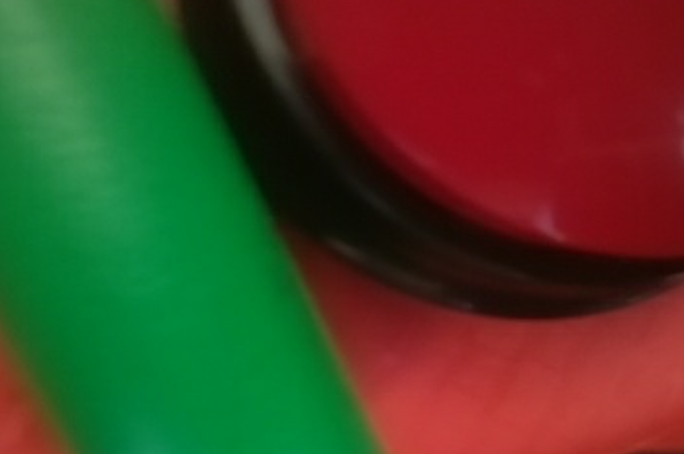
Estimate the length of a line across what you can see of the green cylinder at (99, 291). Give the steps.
Actual size ≈ 2.7 cm
Edges: (11, 340), (262, 203)
Size in the image = sqrt((262 - 11)^2 + (340 - 203)^2) = 286 px
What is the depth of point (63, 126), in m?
0.05
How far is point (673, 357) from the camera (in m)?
0.09
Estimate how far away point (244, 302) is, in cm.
5.9
